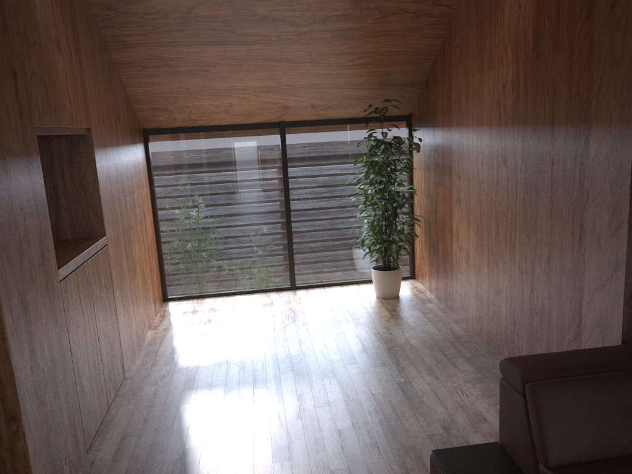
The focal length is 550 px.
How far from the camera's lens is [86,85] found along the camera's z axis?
3.15m

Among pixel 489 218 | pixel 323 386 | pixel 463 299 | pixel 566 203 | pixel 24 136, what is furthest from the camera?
pixel 463 299

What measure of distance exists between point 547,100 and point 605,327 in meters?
1.13

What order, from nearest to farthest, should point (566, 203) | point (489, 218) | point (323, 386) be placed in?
point (566, 203) < point (323, 386) < point (489, 218)

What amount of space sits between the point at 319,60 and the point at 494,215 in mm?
1771

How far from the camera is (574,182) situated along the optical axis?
254cm

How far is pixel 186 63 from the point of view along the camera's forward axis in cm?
399

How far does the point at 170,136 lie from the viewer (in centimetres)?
478

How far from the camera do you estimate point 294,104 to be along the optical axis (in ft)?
15.2

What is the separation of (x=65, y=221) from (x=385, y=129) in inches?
114

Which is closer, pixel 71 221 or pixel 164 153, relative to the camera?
pixel 71 221

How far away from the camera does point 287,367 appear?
11.4 ft

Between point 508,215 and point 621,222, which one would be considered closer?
point 621,222

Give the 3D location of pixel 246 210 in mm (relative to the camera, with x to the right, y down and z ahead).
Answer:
(-715, -268, 4993)

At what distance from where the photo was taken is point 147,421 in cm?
292

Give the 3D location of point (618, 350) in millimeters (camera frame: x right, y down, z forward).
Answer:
(1152, 434, 2147)

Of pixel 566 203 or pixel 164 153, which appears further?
pixel 164 153

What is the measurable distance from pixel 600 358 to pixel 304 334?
7.51ft

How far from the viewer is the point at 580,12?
7.85ft

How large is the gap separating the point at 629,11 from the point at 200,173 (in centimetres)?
361

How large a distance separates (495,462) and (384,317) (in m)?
2.21

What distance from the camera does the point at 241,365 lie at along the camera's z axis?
3552 millimetres

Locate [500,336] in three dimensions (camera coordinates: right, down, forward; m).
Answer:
(1.12, 0.61, 3.47)
